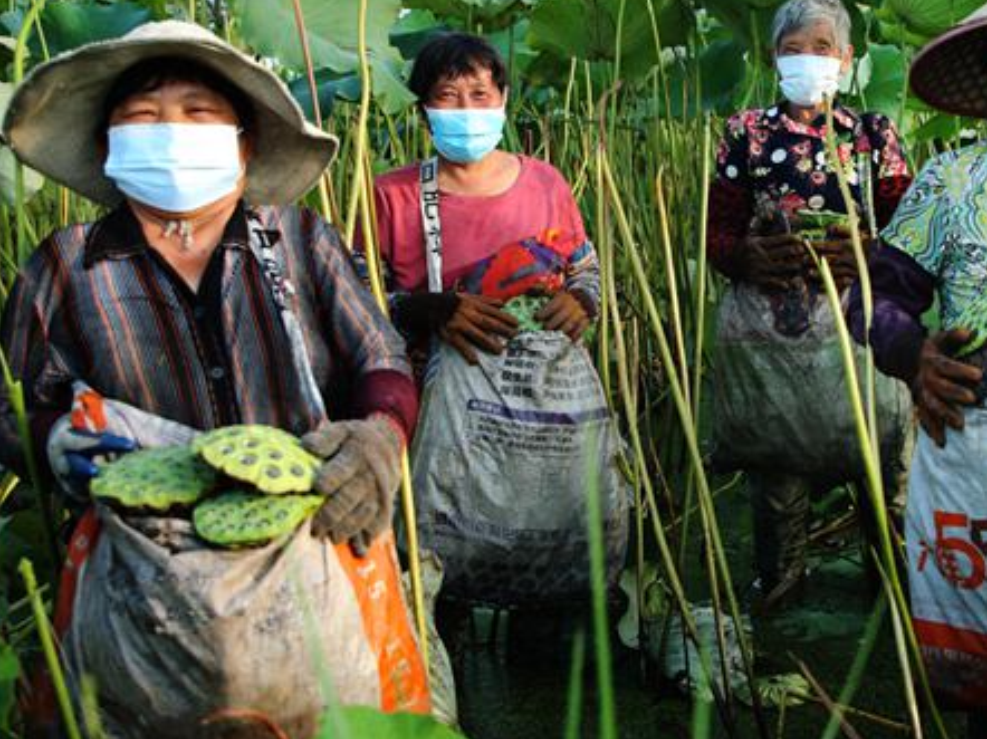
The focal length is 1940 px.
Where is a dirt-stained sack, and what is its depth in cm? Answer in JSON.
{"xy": [226, 664], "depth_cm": 197.5}
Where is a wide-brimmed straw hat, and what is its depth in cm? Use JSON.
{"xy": [81, 114], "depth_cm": 230.4}
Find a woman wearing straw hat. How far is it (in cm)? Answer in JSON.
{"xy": [206, 365], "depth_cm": 226.7}
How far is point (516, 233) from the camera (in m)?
3.13
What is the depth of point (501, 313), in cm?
301.2
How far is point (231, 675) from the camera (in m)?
1.98
